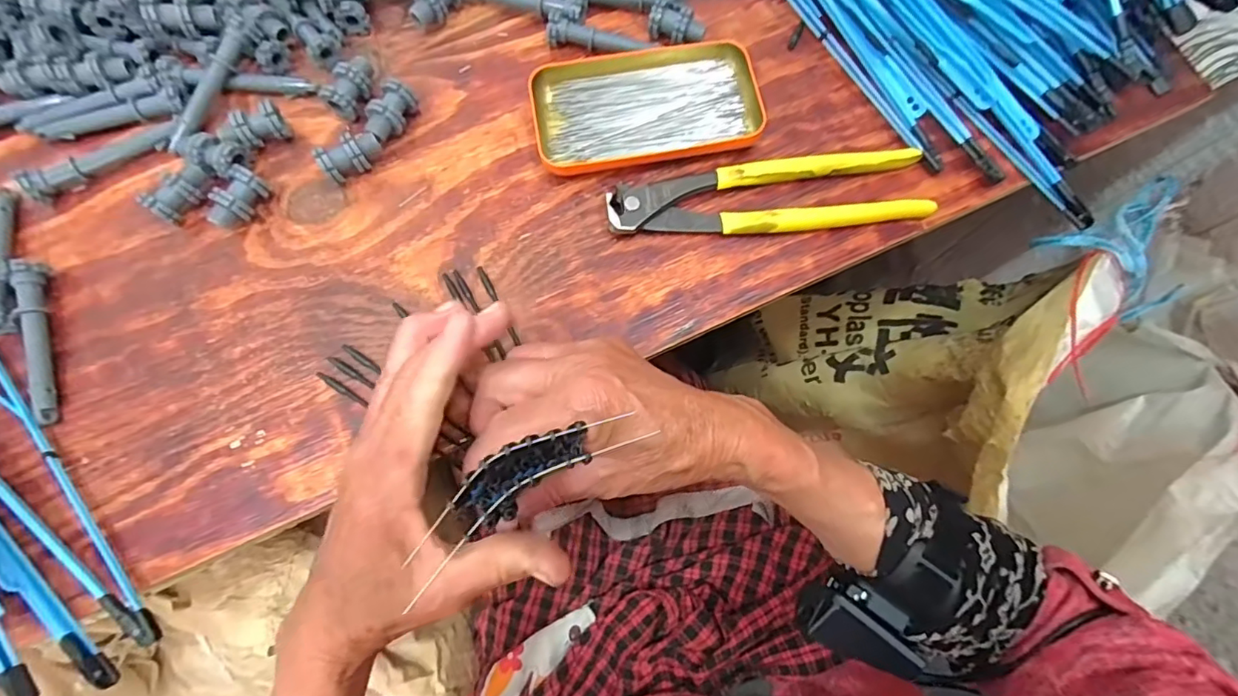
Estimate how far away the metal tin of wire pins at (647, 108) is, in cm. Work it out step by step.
Edges: (534, 125), (759, 88)
Real size across the line of sight: about 14.9 cm
Size in the image = sqrt((759 - 534)^2 + (125 - 88)^2) = 228 px
Focal length: about 550 px
Depth = focal length * real size / size in the image = 550 * 14.9 / 228 = 35.9 cm
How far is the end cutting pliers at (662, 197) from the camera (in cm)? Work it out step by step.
Edges: (614, 232), (934, 201)
Real size across the line of sight: about 20.1 cm
Size in the image = sqrt((934 - 614)^2 + (232 - 201)^2) = 321 px
Depth = focal length * real size / size in the image = 550 * 20.1 / 321 = 34.4 cm
